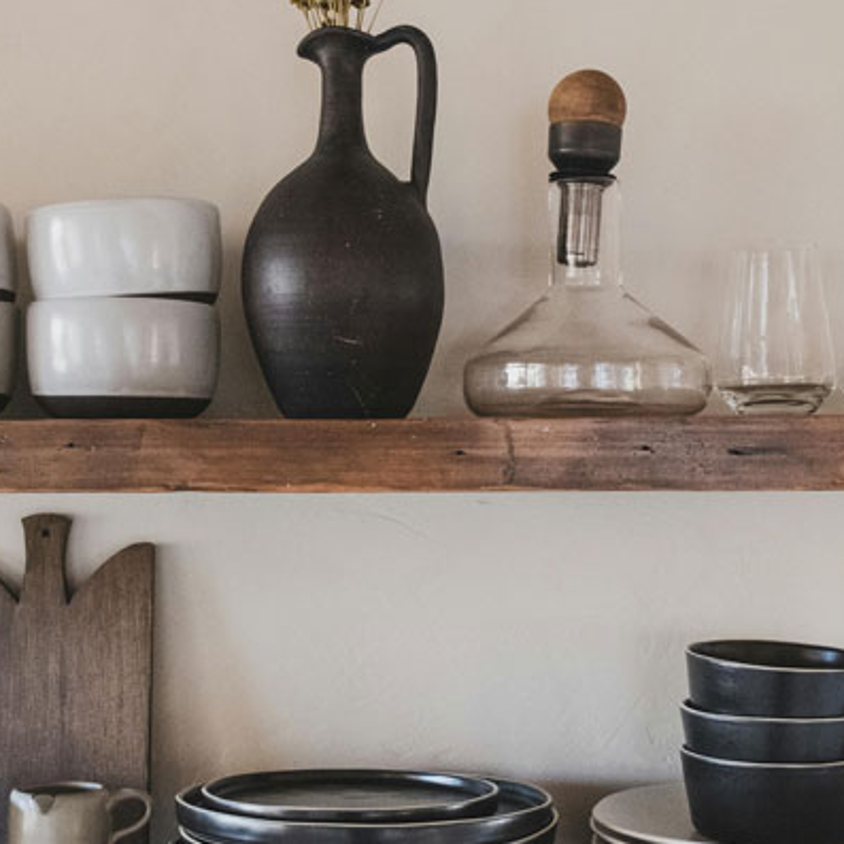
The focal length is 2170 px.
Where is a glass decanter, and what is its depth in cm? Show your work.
Position in the image: (587, 296)
Edges: (587, 71), (587, 415)
Size in pixels = 415 - 71 = 344 px
Real size: about 25.3 cm
Distance = focal length * real size / size in pixels = 2170 * 25.3 / 344 = 159.6 cm
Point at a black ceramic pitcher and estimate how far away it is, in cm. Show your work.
Position in the image: (349, 251)
Edges: (336, 417), (362, 30)
Size in pixels = sqrt((362 - 336)^2 + (417 - 30)^2) = 388 px
Real size: about 27.9 cm
Distance = focal length * real size / size in pixels = 2170 * 27.9 / 388 = 156.0 cm
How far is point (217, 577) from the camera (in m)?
1.710
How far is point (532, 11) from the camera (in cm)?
170.3
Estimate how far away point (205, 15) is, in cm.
170.9
